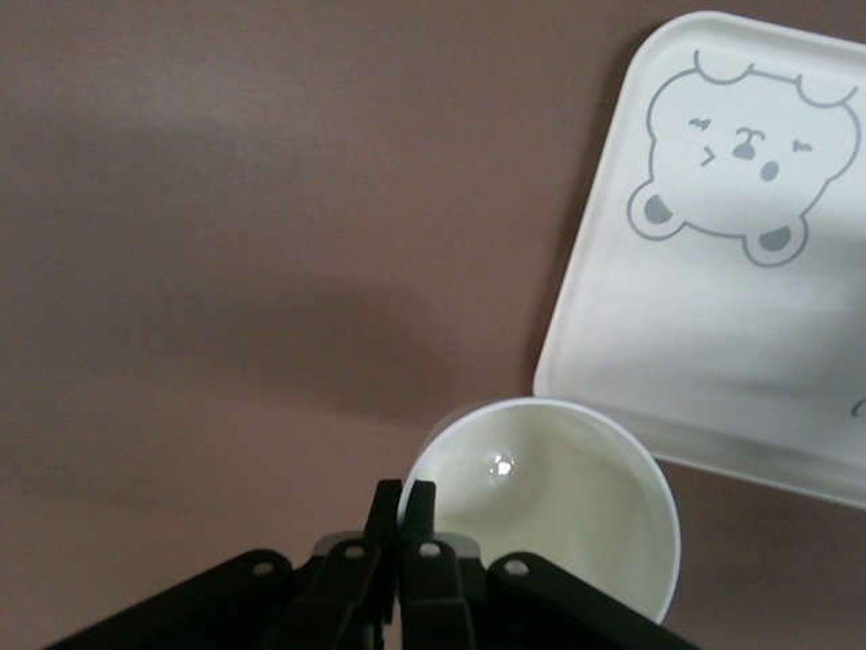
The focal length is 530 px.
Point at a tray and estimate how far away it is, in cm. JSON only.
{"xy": [708, 325], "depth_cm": 28.3}
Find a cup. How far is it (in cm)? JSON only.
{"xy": [536, 474], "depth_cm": 21.3}
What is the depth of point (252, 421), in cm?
32.8
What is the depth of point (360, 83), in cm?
26.6
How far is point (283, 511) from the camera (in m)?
0.346
